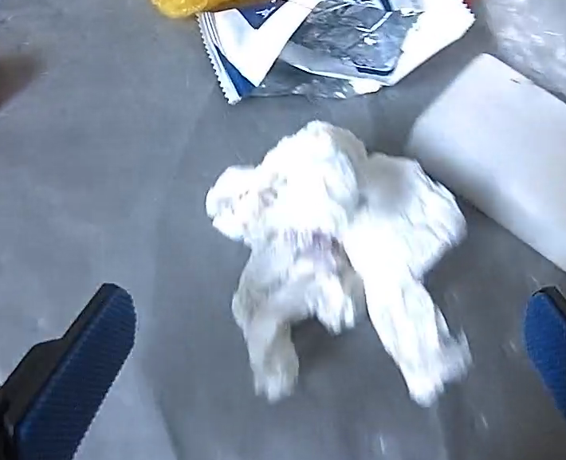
- Give me the depth of the surface at (188, 66). Answer in a sentence.
- The surface at (188, 66) has a depth from the camera of 7.8 inches.
- Estimate, in the real 3D scene, the distance from the surface at (554, 27) to the surface at (220, 456). Answer in a sentence.
- From the surface at (554, 27) to the surface at (220, 456) it is 7.6 inches.
- Find which of the surface at (146, 17) and the surface at (44, 309) lies farther from the camera. Answer in a sentence.
- Comparing how far the surface at (146, 17) and the surface at (44, 309) are from the camera, the farther is the surface at (146, 17).
- Let me know how far beyond the surface at (393, 175) the surface at (554, 27) sits along the viewing direction. Answer in a sentence.
- Relative to the camera, the surface at (554, 27) is deeper than the surface at (393, 175) by 0.8 inches.
- quick q: the surface at (536, 395) under 10 inches from the cam?
- yes
